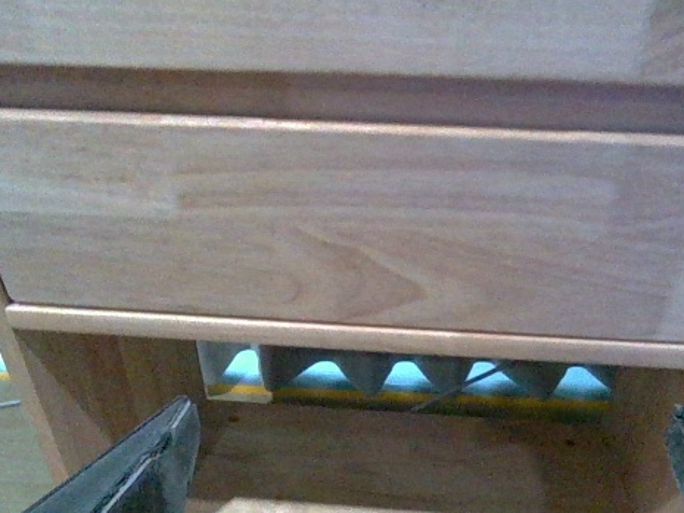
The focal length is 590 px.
<question>Please report the distance between the lens and point x=363, y=64. Use m.</question>
<answer>approximately 0.307 m</answer>
<question>the depth at point x=62, y=375? Use m.</question>
<answer>approximately 0.482 m</answer>
<question>Point x=149, y=221 and point x=506, y=49: which is further from the camera?</question>
<answer>point x=149, y=221</answer>
<question>the camera and point x=599, y=201 more than 0.5 m apart? Return a boolean.</question>
<answer>false</answer>
<question>From this vantage point, how far off is point x=173, y=53? Use m.</question>
<answer>approximately 0.319 m</answer>
<question>I want to know how far point x=438, y=84 is from the camera. Use m.</question>
<answer>approximately 0.312 m</answer>
